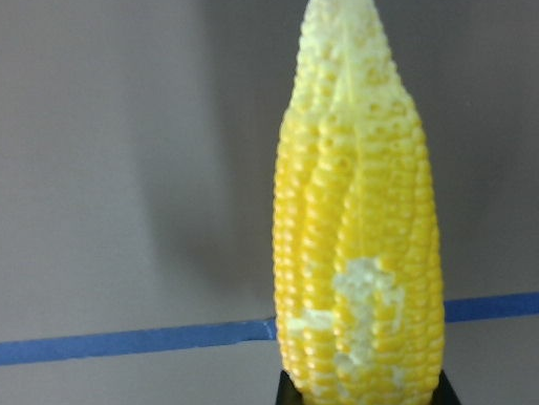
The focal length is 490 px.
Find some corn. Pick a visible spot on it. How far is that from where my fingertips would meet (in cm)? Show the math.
Where the fingertips would meet: pixel (361, 397), depth ≈ 16.0 cm
Corn: pixel (359, 276), depth ≈ 12.2 cm
Ahead = object depth - fingertip depth = 12.2 - 16.0 = -3.8 cm
Right of the fingertips ≈ -0.4 cm
Down from the fingertips ≈ -4.4 cm
Straight-line distance = sqrt(ahead^2 + right^2 + down^2) = sqrt((-3.8)^2 + (-0.4)^2 + (-4.4)^2) = 5.8 cm
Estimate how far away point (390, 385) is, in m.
0.129
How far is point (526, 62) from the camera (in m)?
0.174
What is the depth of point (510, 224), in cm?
18.9
